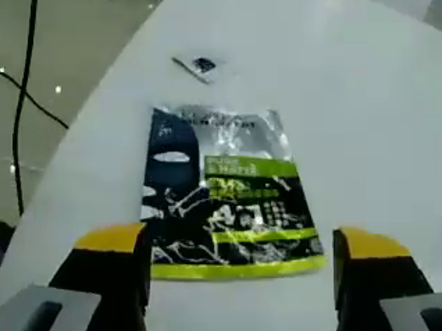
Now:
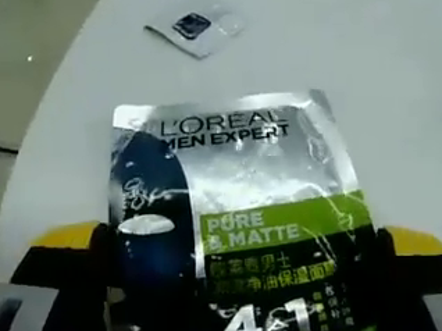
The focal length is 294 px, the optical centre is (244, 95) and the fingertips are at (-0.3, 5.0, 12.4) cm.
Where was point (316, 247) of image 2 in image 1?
[267, 180]
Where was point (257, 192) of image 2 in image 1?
[237, 151]
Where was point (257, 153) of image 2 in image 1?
[237, 133]
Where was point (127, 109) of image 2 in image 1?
[160, 102]
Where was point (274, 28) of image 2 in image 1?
[256, 75]
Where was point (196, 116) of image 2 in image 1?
[203, 111]
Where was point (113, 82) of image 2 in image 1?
[148, 87]
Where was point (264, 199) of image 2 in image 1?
[240, 154]
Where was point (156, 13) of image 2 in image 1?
[179, 50]
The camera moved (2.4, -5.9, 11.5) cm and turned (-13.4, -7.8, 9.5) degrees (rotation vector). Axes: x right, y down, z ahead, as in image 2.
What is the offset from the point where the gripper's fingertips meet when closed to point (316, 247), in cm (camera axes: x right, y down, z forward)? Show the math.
Match in image 1: (267, 180)
Lens distortion: too large to triangulate
Depth by eye ≈ 11.4 cm
Right of the camera ≈ 3.2 cm
Down from the camera ≈ 6.6 cm
Offset = (right, down, depth) - fingertips = (3.2, 6.6, 11.4) - (-0.3, 5.0, 12.4) = (3.5, 1.6, -1.0) cm
Between the fingers? maybe
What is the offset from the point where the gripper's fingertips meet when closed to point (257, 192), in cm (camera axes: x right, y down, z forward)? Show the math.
Match in image 1: (237, 151)
Lens distortion: small
Corrected for the turn = (237, 151) rotated by (13.4, 7.8, -9.5) degrees = (281, 79)
Disparity in y = 79 - 192 = -113 px
Pixels from centre = 79 - 95 = -16 px
Depth = (focal length * move down - pixels from centre * move ahead) / disparity = (294 * (-5.9) - (-16) * 11.5) / (-113) = (-1734.6 - (-184)) / (-113) = -1550.6 / (-113) = 13.7 cm
Right of the camera ≈ 0.7 cm
Down from the camera ≈ 4.7 cm
Offset = (right, down, depth) - fingertips = (0.7, 4.7, 13.7) - (-0.3, 5.0, 12.4) = (1.0, -0.3, 1.3) cm
Between the fingers? maybe
